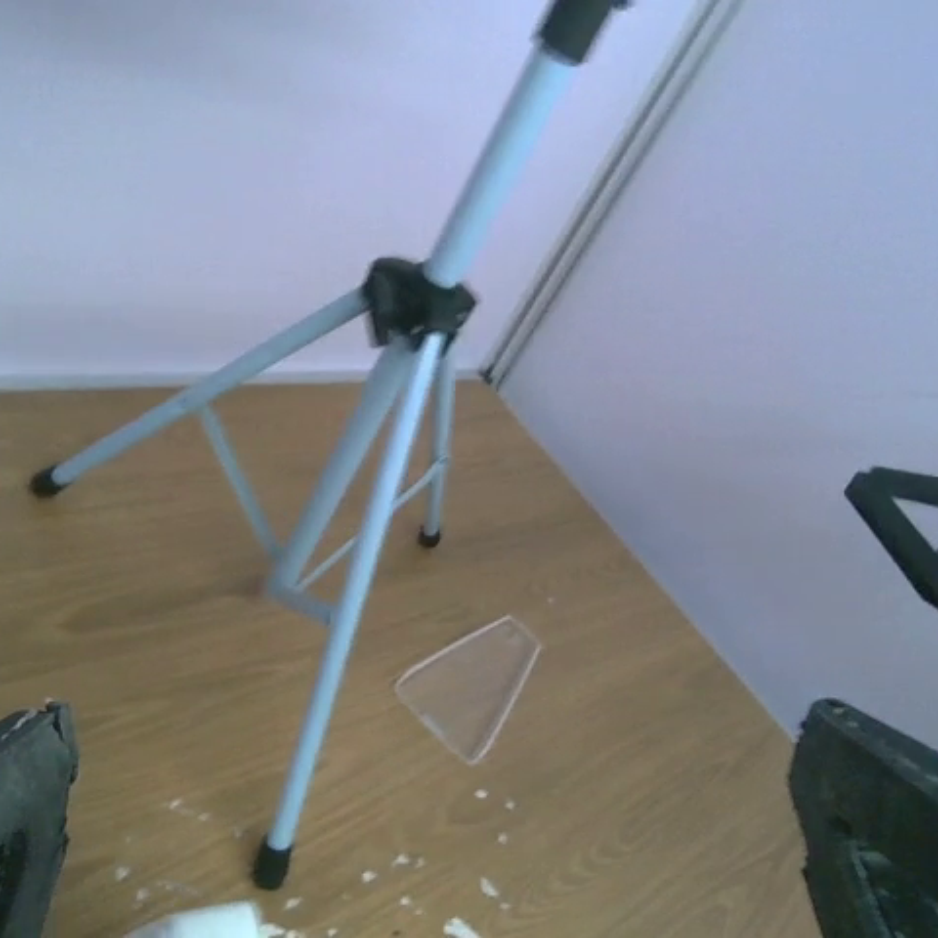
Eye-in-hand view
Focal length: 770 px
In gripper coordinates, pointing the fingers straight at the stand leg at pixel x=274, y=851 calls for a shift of 8 cm to the left and 28 cm down.
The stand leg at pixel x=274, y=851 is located 36 cm from the end effector's fingertips.
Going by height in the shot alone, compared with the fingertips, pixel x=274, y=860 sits lower.
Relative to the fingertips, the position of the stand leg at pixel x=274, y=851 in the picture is lower.
